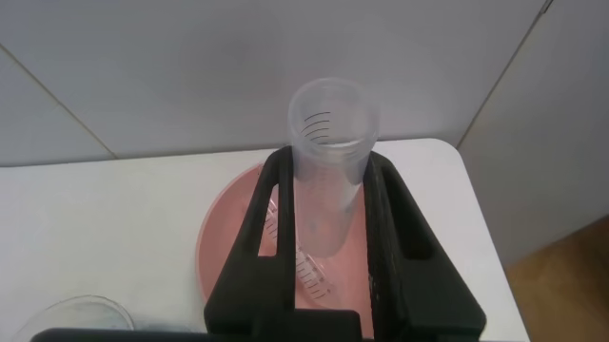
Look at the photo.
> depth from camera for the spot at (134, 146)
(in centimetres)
It's roughly 34.1 centimetres from the lens.
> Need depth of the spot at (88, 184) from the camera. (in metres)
Roughly 0.340 metres.
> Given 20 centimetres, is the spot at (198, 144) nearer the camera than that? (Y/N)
N
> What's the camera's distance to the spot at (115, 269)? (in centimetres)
Approximately 28.8 centimetres.
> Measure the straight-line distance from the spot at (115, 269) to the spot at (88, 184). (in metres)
roughly 0.112 metres
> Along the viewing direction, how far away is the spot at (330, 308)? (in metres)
That's 0.247 metres.
